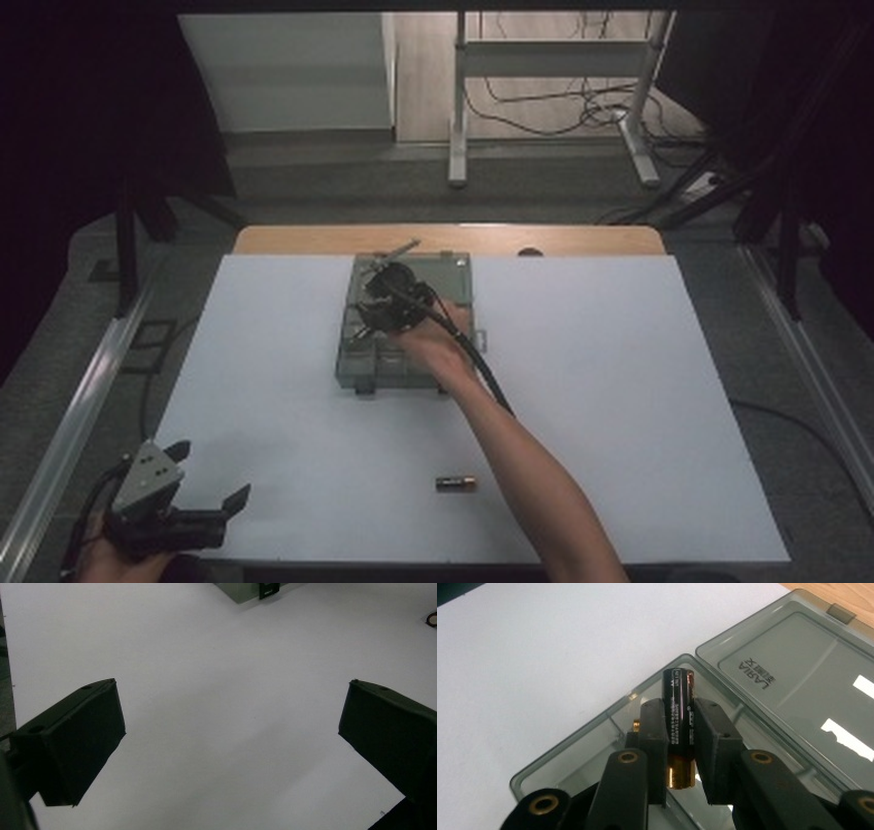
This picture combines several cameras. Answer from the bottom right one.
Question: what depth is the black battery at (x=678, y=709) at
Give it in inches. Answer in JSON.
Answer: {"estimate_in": 4.0}

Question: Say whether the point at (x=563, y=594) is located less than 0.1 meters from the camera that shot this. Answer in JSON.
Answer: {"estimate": false}

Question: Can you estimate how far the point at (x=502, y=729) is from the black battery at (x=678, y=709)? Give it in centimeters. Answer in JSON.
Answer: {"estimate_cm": 15.6}

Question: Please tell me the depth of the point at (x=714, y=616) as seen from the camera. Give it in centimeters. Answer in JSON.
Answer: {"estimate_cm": 22.4}

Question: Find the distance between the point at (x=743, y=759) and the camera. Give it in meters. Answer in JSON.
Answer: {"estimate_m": 0.071}

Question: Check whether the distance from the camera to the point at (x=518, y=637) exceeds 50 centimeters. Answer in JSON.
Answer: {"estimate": false}

